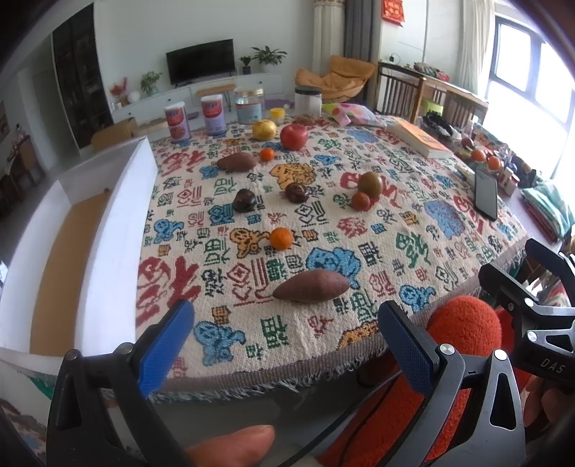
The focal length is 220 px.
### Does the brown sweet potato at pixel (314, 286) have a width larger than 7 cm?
no

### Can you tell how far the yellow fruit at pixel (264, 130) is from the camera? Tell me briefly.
It's roughly 51.6 cm from the lens.

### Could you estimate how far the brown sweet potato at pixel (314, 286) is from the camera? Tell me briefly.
Close to 23.7 cm.

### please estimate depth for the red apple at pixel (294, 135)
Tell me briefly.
Approximately 47.2 cm.

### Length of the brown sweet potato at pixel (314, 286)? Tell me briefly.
It's about 8.8 cm long.

